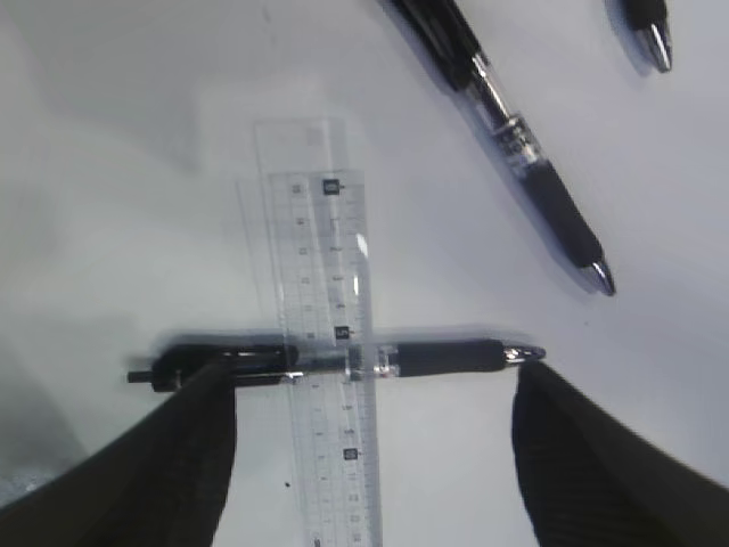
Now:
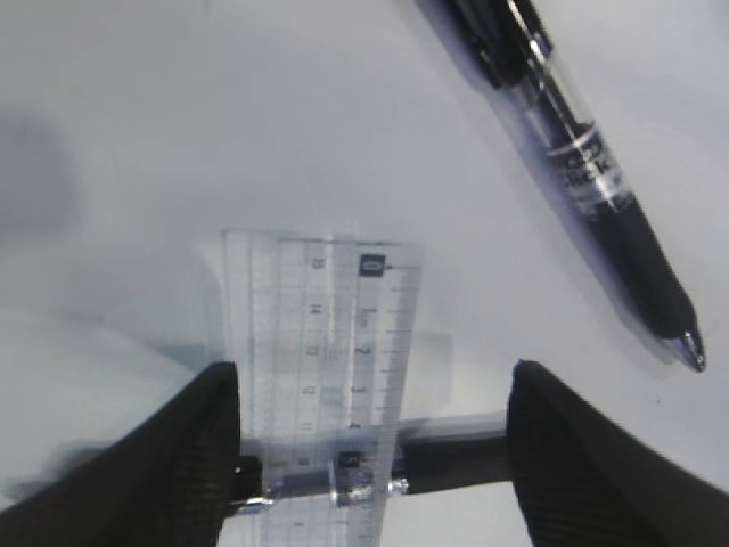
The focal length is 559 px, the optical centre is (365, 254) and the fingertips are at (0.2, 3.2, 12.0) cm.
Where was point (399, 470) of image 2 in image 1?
[394, 359]
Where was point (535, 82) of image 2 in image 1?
[478, 85]
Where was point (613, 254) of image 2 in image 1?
[538, 204]
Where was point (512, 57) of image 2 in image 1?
[461, 69]
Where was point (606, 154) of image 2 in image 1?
[527, 133]
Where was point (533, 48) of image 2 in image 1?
[475, 63]
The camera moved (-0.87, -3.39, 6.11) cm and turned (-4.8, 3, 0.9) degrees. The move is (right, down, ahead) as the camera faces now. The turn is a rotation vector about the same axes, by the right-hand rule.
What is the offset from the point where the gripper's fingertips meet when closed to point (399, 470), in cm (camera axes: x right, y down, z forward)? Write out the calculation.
Same point in image 1: (394, 359)
Lens distortion: small
Without the rotation = (394, 359) rotated by (4.8, -3, -0.9) degrees = (366, 311)
Parallax in y = 311 - 470 = -159 px
Pixels from centre = 311 - 254 = 57 px
Depth = (focal length * move down - pixels from centre * move ahead) / parallax = (559 * (-3.39) - 57 * 6.11) / (-159) = (-1895.01 - 348.27) / (-159) = -2243.28 / (-159) = 14.1 cm
Right of the camera = (x - centre x) * depth / focal length = (399 - 365) * 14.1 / 559 = 0.9 cm
Down from the camera = (y - centre y) * depth / focal length = (470 - 254) * 14.1 / 559 = 5.4 cm
Offset = (right, down, depth) - fingertips = (0.9, 5.4, 14.1) - (0.2, 3.2, 12.0) = (0.7, 2.2, 2.1) cm
Is that point where the fingertips would close? no
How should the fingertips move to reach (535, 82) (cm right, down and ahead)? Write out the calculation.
Same point in image 1: (478, 85)
Lens distortion: small
Without the rotation = (478, 85) rotated by (4.8, -3, -0.9) degrees = (448, 33)
Parallax in x = 448 - 535 = -87 px
Pixels from centre = 448 - 365 = 83 px
Depth = (focal length * move right - pixels from centre * move ahead) / parallax = (559 * (-0.87) - 83 * 6.11) / (-87) = (-486.33 - 507.13) / (-87) = -993.46 / (-87) = 11.4 cm
Right of the camera = (x - centre x) * depth / focal length = (535 - 365) * 11.4 / 559 = 3.5 cm
Down from the camera = (y - centre y) * depth / focal length = (82 - 254) * 11.4 / 559 = -3.5 cm
Offset = (right, down, depth) - fingertips = (3.5, -3.5, 11.4) - (0.2, 3.2, 12.0) = (3.3, -6.7, -0.6) cm
Is that point where the fingertips would close? no
